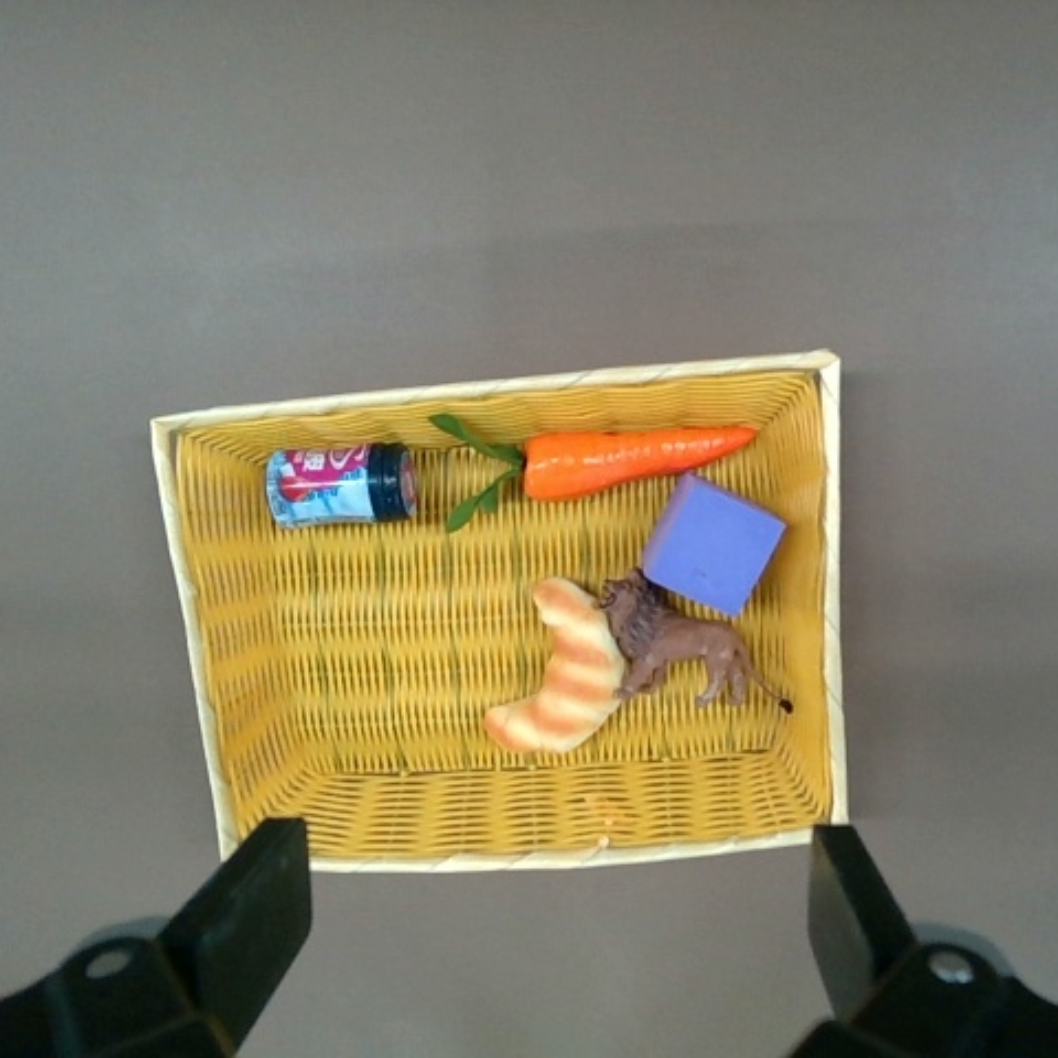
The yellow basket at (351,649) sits 22.2 in from the camera.
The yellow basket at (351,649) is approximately 14.9 in in width.
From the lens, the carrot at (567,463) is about 20.1 in away.
